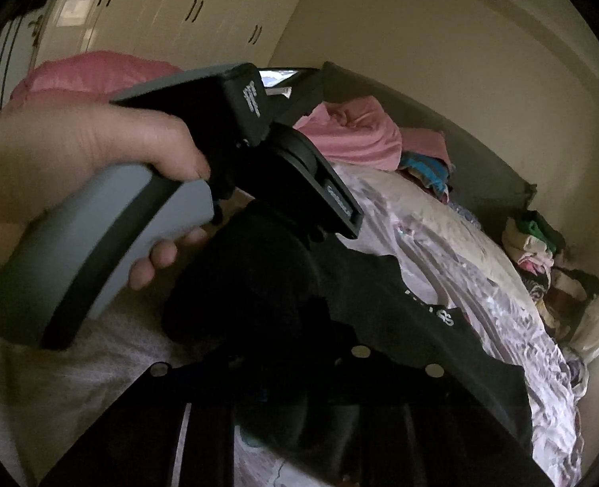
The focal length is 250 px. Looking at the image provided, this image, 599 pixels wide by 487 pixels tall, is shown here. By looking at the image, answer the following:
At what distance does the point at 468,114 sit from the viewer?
1.488m

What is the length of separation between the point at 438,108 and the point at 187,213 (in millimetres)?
2245

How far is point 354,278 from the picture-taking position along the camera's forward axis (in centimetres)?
23.1

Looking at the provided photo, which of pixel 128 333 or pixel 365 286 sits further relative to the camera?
pixel 365 286

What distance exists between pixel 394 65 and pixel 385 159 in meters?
1.327

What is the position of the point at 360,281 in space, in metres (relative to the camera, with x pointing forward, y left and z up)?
(0.234, -0.060, -0.037)

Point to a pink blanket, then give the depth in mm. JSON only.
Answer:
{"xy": [351, 130], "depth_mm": 952}

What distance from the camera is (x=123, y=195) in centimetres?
6.9

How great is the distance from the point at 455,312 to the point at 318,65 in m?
2.474

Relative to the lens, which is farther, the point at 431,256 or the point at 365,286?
the point at 431,256

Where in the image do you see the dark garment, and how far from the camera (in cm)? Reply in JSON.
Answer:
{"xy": [378, 301], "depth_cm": 21.9}

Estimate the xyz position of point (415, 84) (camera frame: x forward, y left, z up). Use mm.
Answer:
(1613, -1013, 1376)

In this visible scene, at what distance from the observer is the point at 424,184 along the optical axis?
4.559ft

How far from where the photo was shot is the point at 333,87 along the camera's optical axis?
1.771m

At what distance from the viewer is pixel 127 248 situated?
0.075 meters

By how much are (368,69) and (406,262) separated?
2.167 metres

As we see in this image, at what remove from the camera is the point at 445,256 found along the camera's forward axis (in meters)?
0.483

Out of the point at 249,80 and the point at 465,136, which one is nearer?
the point at 249,80

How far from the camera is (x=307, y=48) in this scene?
6.246ft
